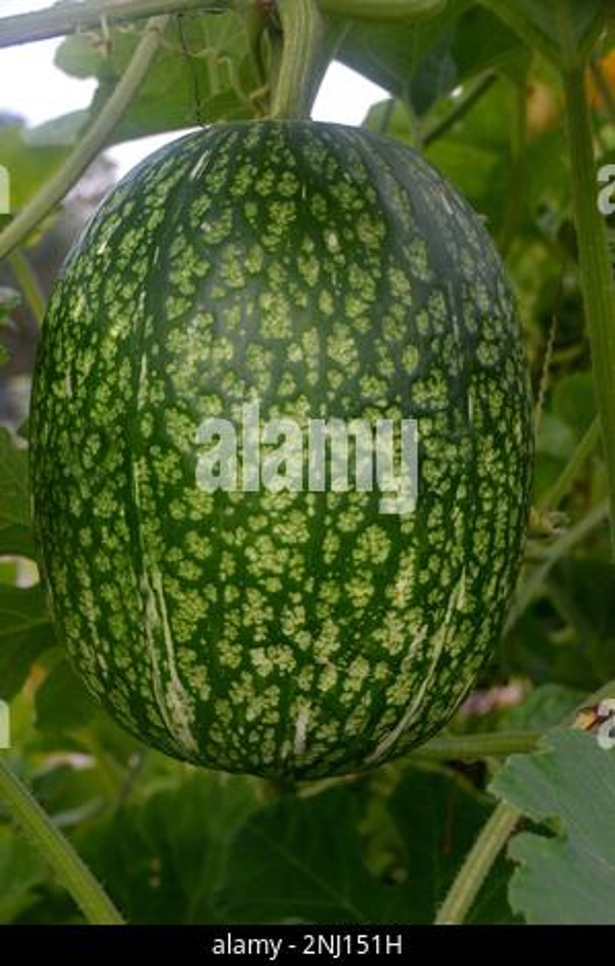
Please report the distance between the lens and the striped gourd located at (x=297, y=344). Roughly is fine.
Answer:
91 cm
Let me know the depth of the plant stem located at (x=478, y=864). Roughly is fine.
Answer:
97 cm
Which is farther from the spot the photo was taken from, the large leaf located at (x=340, y=858) or the spot at (x=313, y=397)?
Answer:
the large leaf located at (x=340, y=858)
i need the depth for the spot at (x=453, y=225)
Roughly is fine.
Answer:
95 cm
